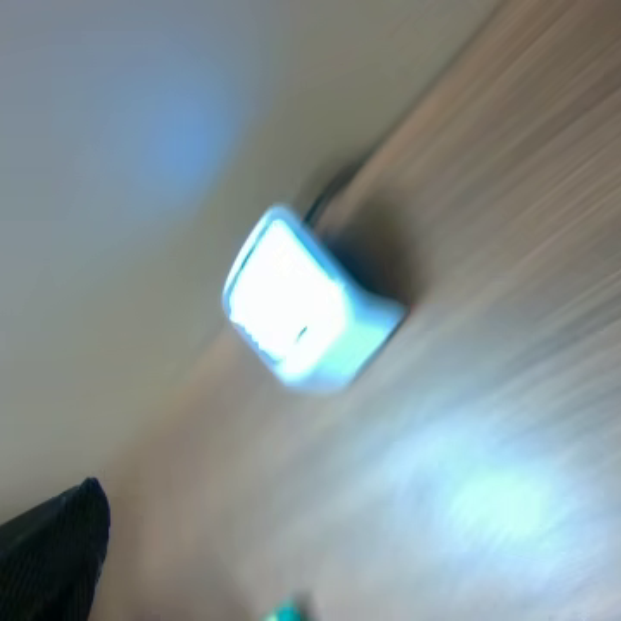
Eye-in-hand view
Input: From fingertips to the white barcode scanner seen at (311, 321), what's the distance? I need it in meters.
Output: 0.352m.
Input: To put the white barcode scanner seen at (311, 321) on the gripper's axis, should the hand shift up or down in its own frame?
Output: Down.
